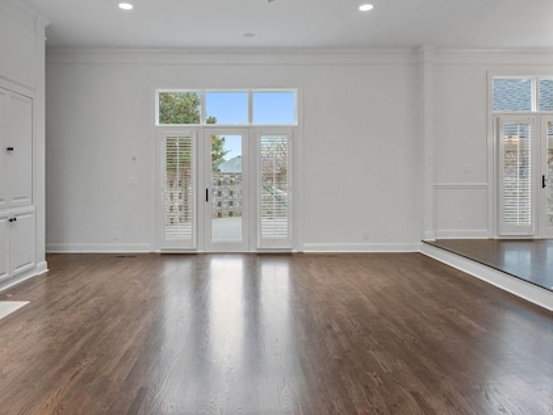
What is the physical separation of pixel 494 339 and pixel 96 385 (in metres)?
2.68

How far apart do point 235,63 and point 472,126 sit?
12.7ft

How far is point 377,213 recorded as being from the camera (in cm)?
684

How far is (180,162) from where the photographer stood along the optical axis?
656 cm

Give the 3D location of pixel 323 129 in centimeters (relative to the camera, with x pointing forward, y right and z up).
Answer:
(672, 73, 124)

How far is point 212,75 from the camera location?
6560mm

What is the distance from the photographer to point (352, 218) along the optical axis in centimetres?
680

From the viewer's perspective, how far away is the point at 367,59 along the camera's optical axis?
6.71 metres

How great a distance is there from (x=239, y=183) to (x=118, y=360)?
4307 mm

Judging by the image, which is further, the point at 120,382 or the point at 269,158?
the point at 269,158

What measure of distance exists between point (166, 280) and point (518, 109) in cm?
612

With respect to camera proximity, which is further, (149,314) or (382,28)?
(382,28)

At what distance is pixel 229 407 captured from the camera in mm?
2105

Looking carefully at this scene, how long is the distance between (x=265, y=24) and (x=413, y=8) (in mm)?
1799

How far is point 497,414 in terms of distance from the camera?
2.12 m

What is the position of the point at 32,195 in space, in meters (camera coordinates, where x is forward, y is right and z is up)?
(4.88, -2.95, 0.15)

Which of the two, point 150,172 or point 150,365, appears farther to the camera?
point 150,172

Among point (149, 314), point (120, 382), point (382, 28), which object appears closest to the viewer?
point (120, 382)

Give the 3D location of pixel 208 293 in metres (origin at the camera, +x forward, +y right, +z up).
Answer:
(4.25, -0.70, -0.87)

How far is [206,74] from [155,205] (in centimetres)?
223

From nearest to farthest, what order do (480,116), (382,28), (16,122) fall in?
(16,122)
(382,28)
(480,116)

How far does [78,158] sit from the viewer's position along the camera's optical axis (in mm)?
6380

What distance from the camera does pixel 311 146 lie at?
264 inches
